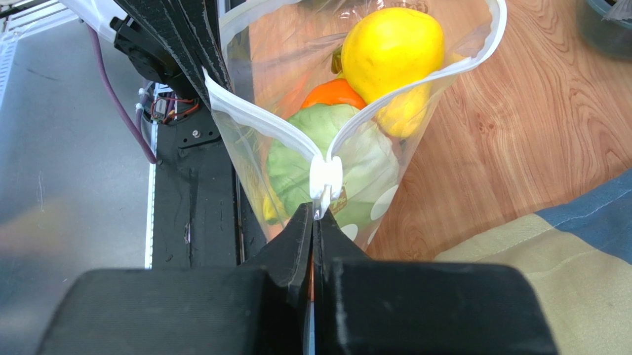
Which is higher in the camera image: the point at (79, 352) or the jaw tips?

the jaw tips

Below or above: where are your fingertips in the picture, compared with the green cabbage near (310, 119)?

below

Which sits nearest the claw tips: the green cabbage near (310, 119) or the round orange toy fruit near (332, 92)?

the green cabbage

